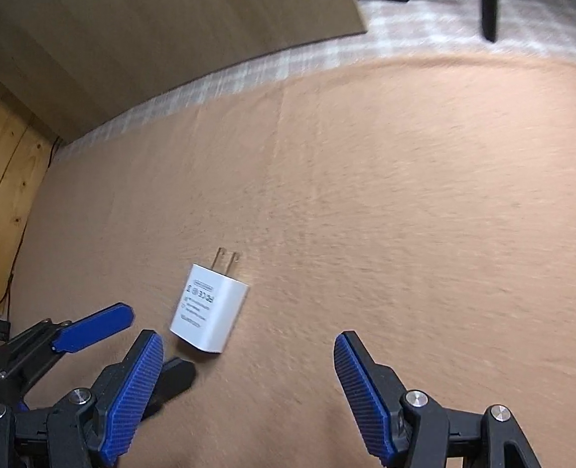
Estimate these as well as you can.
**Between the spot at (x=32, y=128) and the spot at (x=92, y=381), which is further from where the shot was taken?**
It's the spot at (x=32, y=128).

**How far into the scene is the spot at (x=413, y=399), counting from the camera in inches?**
It's about 3.0 inches away.

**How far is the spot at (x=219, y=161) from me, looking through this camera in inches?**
Maybe 9.6 inches.

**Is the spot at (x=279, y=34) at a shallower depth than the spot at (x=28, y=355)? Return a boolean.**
False

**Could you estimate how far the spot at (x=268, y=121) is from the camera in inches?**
The camera is 9.3 inches from the spot at (x=268, y=121).

